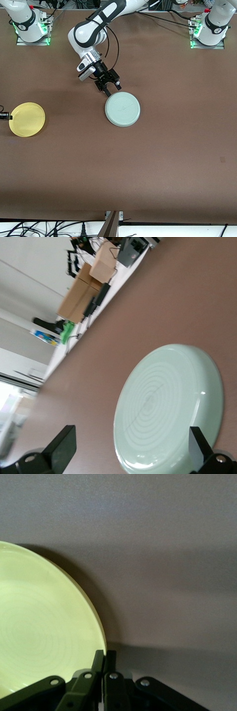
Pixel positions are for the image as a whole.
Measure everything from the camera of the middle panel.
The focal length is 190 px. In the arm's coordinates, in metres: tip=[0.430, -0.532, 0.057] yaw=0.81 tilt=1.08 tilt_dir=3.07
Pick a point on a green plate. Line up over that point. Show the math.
Green plate: at (168, 405)
Spot straight below the gripper: (170, 438)
Gap right in the image: about -0.001 m
Gap up in the image: about 0.037 m
Image right, in the arm's axes = (cos(yaw), sin(yaw)) = (cos(0.81), sin(0.81)) = (0.689, 0.724)
Image up, in the arm's axes = (-sin(yaw), cos(yaw)) = (-0.724, 0.689)
Move = gap right * image right + gap up * image up = -0.001 * (0.689, 0.724) + 0.037 * (-0.724, 0.689) = (-0.027, 0.025) m
Target = tip + move = (0.430, -0.532) + (-0.027, 0.025) = (0.403, -0.507) m
Length of the move = sqrt((-0.027)^2 + 0.025^2) = 0.037 m
Lined up to begin with (within 0.02 m)? 0.037 >= 0.02, so no
